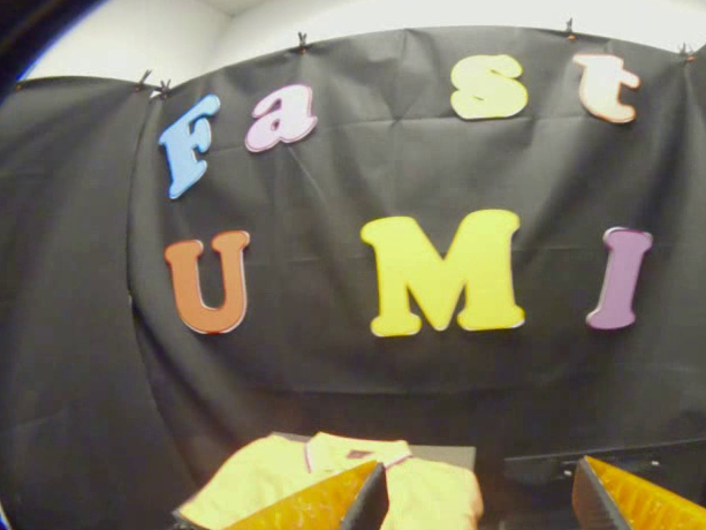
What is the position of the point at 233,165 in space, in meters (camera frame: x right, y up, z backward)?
(-0.364, 0.326, -0.986)

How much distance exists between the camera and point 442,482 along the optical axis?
413 millimetres

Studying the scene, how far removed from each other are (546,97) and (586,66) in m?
0.19

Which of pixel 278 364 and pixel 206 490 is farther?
pixel 278 364

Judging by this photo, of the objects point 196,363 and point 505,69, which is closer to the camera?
point 505,69

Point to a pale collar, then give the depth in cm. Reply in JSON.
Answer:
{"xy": [357, 449], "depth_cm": 51.9}

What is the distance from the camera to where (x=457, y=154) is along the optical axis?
2.732 ft

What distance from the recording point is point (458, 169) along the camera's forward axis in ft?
2.73

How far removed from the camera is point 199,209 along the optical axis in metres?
1.01

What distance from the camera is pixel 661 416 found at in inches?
24.67

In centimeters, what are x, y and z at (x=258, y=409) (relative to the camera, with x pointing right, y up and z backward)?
(-30.3, -44.6, -97.6)

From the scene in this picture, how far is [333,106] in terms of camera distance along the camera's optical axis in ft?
3.00

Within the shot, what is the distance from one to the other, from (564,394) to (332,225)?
0.76 meters

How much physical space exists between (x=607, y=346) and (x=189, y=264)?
117.7cm

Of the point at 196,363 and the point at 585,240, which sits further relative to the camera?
the point at 196,363

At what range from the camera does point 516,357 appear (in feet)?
2.61

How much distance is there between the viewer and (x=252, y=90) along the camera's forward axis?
986 mm

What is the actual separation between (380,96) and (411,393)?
87.7 cm
